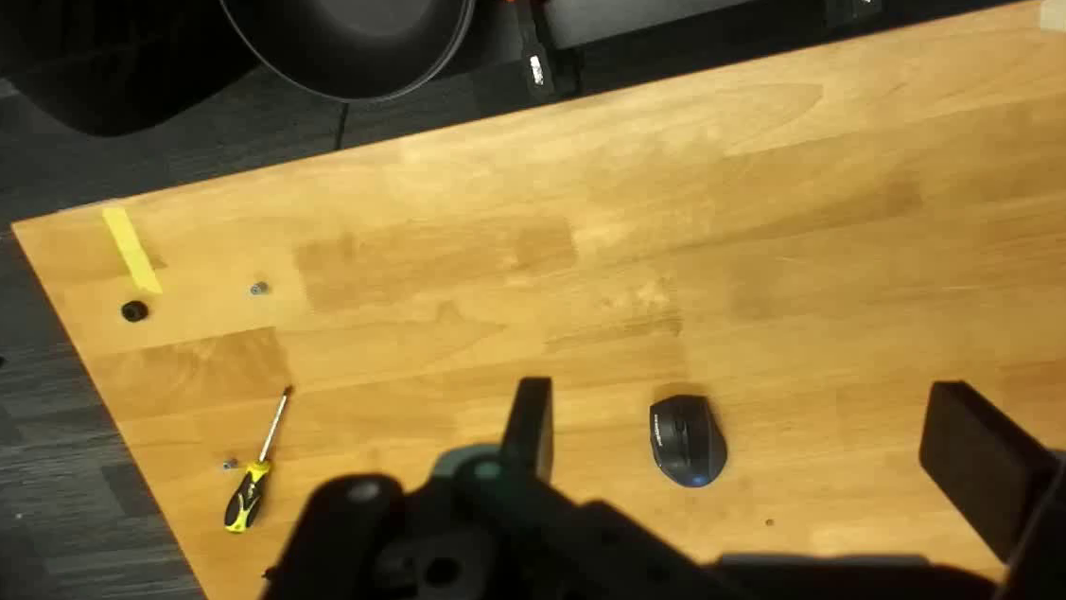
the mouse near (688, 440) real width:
7.0 cm
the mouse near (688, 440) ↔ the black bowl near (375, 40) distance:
49.7 cm
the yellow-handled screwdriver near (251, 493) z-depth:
75.5 cm
